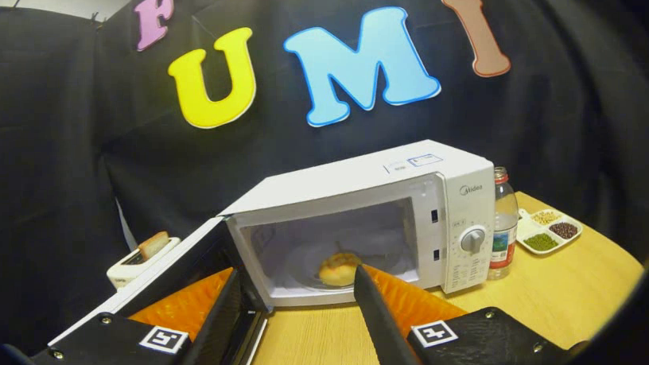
Depth check: which is nearer the camera, the microwave at (415, 191) or the food at (339, 268)?
microwave
Need depth of the spot at (289, 186) from the camera. Report lengths in centimeters.
42.9
Give me the direct distance from the spot at (251, 12) to the food at (339, 268). Report lengths in centimeters.
81.8
Which is closer: the spot at (251, 12), the spot at (312, 355)?
spot at (312, 355)
Find the distance between the spot at (186, 139) and the microwave at (415, 191). Report lengths in centimeters.
70.2
